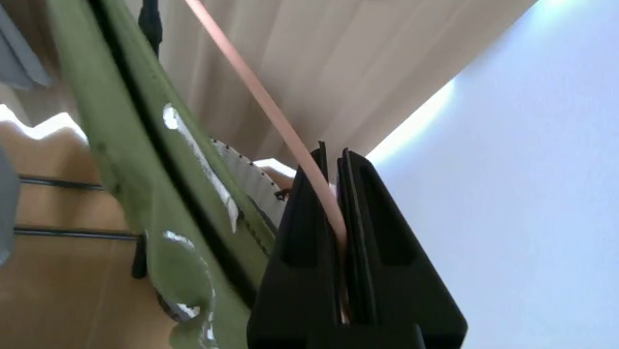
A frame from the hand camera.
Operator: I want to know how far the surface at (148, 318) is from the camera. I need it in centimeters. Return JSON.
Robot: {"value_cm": 96.0}
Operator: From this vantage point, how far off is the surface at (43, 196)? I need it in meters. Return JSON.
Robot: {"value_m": 0.954}
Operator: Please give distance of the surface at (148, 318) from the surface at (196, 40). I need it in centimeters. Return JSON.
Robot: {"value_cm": 77.8}
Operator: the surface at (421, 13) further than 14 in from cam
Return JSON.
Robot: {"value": true}
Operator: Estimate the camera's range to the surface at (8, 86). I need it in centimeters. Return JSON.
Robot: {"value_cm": 84.9}
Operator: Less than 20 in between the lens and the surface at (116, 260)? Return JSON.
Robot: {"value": false}
